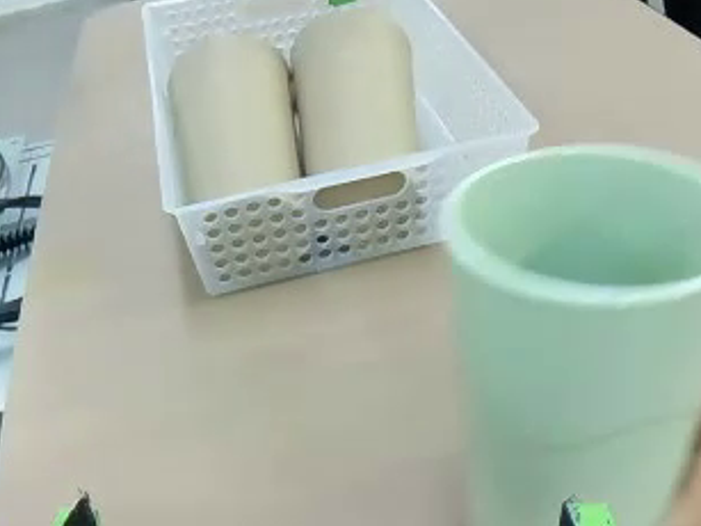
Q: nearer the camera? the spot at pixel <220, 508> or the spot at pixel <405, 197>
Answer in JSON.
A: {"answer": "spot at pixel <220, 508>"}
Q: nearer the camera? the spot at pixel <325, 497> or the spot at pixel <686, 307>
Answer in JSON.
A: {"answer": "spot at pixel <686, 307>"}
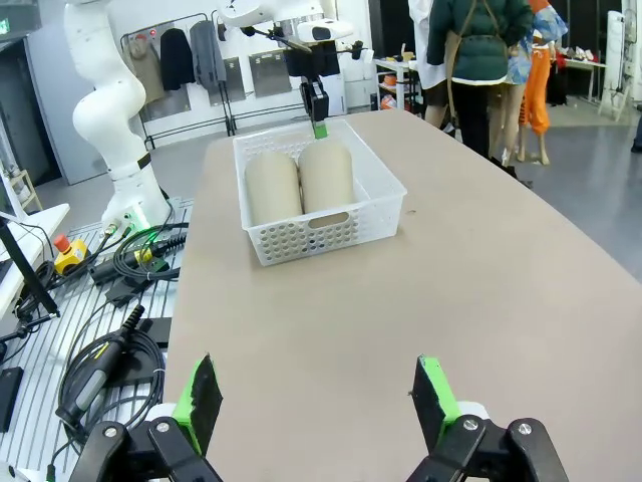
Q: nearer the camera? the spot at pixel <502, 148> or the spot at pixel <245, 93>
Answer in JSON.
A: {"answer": "spot at pixel <502, 148>"}
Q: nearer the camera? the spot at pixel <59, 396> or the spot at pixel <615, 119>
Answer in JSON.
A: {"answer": "spot at pixel <59, 396>"}
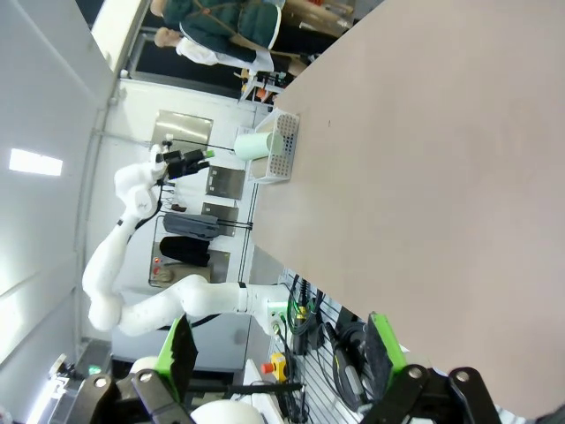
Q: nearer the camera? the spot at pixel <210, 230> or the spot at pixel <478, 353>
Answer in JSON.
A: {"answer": "spot at pixel <478, 353>"}
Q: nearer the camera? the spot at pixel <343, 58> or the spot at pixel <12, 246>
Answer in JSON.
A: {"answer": "spot at pixel <343, 58>"}
